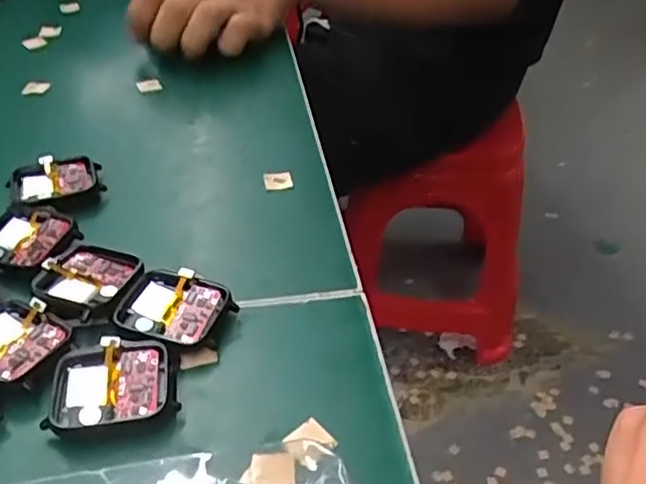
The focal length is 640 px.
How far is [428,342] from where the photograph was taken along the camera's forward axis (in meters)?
1.25

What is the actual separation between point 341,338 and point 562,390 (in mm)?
1027

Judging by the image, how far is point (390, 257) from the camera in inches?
60.74

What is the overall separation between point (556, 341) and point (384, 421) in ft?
3.87

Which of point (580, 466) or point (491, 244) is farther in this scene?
point (491, 244)

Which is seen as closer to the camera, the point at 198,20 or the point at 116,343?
the point at 116,343

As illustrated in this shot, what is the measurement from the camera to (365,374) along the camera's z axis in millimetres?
259

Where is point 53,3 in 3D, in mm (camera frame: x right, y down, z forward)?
(-235, -208, 555)

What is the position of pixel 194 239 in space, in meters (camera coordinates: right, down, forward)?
(-0.127, -0.002, 0.627)

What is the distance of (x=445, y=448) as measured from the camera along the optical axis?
3.564ft

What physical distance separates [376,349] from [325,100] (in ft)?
1.85

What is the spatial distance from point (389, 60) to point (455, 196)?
0.41m

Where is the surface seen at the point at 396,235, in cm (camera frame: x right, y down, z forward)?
(17.0, -1.5, 147.4)

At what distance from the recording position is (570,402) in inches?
45.52

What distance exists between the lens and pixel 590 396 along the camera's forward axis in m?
1.17

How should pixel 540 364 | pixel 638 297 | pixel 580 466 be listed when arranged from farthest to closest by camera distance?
1. pixel 638 297
2. pixel 540 364
3. pixel 580 466

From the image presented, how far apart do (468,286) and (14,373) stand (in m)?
1.54

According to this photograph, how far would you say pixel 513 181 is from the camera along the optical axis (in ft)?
3.51

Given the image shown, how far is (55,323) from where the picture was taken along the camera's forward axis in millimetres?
264

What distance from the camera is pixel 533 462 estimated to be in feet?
3.50

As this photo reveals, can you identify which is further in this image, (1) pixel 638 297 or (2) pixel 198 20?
(1) pixel 638 297

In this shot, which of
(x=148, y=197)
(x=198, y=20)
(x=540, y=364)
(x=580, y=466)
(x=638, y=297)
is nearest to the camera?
(x=198, y=20)

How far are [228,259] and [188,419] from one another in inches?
16.19
